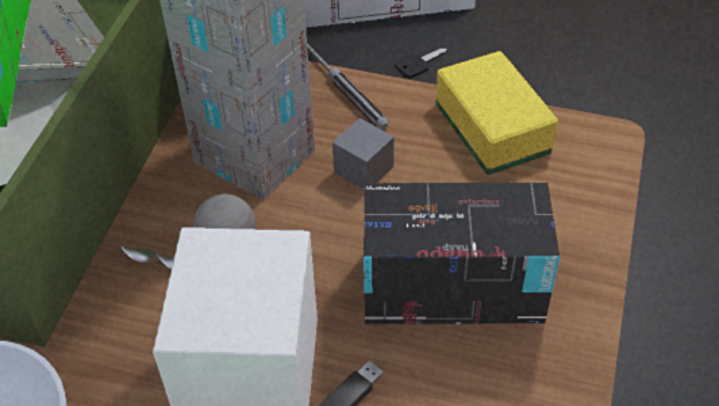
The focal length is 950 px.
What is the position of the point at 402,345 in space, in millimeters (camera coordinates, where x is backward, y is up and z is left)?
(-630, -94, -28)

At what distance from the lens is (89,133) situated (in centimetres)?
64.6

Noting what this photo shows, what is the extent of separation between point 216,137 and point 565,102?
0.291 metres

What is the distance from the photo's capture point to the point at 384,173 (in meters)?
0.730

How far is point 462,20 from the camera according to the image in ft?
2.815

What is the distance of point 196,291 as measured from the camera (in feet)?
1.791

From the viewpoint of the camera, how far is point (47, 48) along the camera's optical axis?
77.2 centimetres

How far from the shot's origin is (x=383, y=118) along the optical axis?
0.757 meters

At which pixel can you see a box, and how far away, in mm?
(458,253), 587 mm

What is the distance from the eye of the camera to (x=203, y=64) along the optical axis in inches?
25.44

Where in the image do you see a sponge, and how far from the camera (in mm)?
[495,113], 721 mm

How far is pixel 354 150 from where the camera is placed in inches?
27.70

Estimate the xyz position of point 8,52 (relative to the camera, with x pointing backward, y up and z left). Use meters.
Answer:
(-0.671, 0.105, 0.243)
